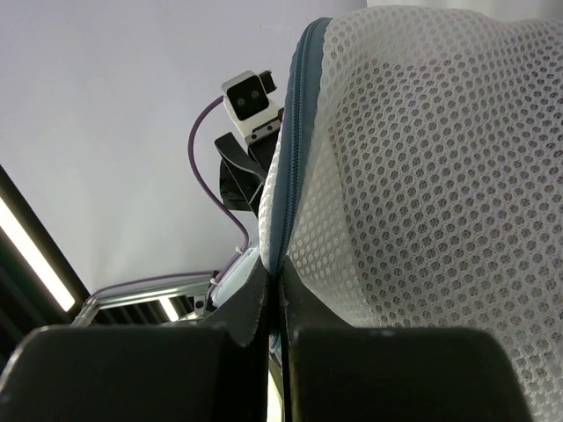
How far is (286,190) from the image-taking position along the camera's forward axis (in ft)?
0.416

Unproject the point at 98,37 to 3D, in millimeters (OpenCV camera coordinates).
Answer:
(-378, -364, 708)

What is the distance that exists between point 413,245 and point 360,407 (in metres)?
0.115

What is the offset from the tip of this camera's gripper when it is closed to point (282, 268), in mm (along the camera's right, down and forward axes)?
(3, 0, -25)

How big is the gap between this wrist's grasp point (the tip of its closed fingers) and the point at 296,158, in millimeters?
47

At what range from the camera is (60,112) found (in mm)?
797

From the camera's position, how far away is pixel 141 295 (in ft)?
3.550

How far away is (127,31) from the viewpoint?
0.700 metres

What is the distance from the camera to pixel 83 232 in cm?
98.5

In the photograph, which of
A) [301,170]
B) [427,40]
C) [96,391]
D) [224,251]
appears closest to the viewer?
[96,391]

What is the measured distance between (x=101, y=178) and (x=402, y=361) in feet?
3.216

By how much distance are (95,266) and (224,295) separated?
26.59 inches

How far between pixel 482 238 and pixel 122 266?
1.085 m

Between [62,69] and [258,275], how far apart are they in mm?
854

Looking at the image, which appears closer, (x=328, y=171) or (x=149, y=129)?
(x=328, y=171)

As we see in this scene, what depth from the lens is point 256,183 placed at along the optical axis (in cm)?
33.5

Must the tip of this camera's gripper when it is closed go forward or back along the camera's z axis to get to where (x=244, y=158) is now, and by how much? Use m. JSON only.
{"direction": "forward", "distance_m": 0.189}

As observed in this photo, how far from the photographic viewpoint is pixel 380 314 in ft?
0.453

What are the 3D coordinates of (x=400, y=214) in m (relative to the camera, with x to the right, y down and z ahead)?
(0.048, 0.001, 0.136)

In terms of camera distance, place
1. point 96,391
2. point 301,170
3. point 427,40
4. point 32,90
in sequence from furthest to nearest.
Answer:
point 32,90 > point 427,40 > point 301,170 > point 96,391

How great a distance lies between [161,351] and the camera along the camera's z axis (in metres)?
0.033

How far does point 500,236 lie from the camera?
0.428 feet

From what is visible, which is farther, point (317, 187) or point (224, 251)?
point (224, 251)

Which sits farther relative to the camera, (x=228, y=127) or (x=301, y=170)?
(x=228, y=127)

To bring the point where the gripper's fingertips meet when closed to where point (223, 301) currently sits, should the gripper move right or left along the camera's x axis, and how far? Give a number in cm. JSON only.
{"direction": "left", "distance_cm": 9.4}

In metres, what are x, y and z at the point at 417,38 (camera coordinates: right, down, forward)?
(0.062, -0.078, 0.153)

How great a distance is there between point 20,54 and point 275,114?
694 millimetres
